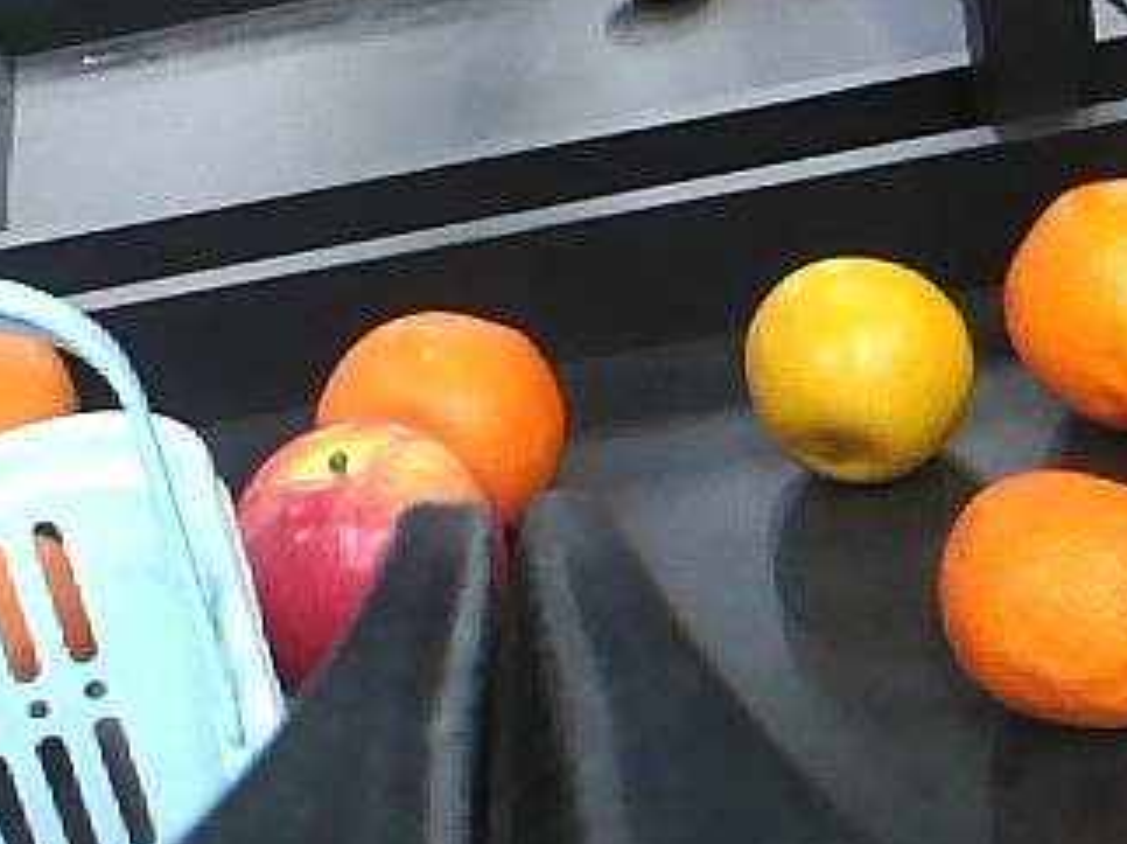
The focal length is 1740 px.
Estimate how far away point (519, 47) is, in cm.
130.9
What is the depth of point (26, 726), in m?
0.49
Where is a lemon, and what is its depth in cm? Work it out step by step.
Position in the image: (855, 351)
Edge pixels: (747, 369), (974, 369)
Apparent size = 974 - 747 = 227 px
Physical size ~ 8.1 cm
Depth = focal length * physical size / apparent size = 1740 * 8.1 / 227 = 62.1 cm
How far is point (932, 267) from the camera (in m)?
0.79
